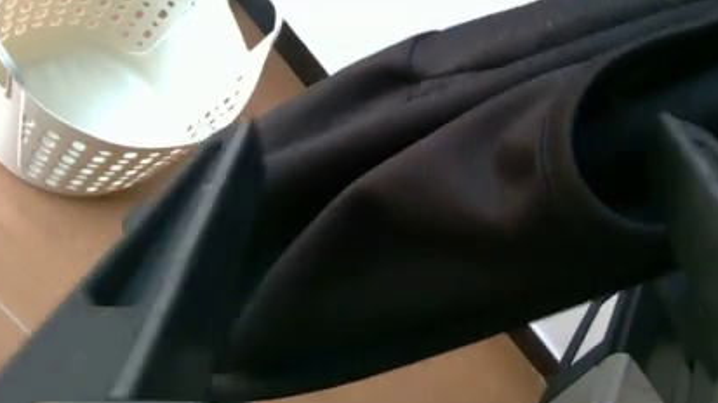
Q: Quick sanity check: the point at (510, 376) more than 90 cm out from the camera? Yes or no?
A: yes
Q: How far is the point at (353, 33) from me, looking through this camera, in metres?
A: 1.315 m from the camera.
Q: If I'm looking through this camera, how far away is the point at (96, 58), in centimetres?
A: The depth is 111.0 cm.
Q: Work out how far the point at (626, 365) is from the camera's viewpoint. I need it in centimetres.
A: Maybe 37.9 cm.
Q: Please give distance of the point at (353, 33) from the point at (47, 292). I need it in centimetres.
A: I get 81.0 cm.
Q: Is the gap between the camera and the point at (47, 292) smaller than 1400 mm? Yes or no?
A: yes
